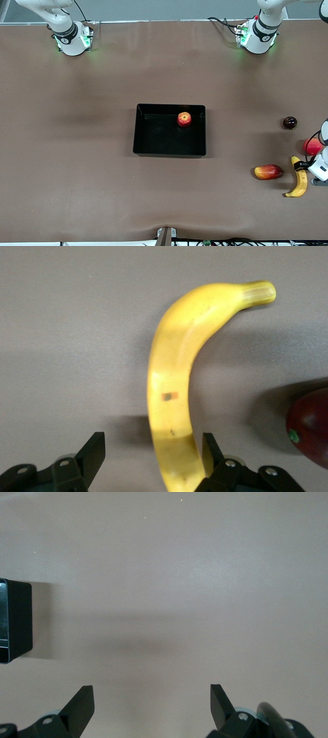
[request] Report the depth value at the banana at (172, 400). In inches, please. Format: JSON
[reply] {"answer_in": 5.6}
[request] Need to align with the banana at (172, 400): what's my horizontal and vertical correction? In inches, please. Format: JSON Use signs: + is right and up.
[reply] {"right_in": 0.6, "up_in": 1.7}
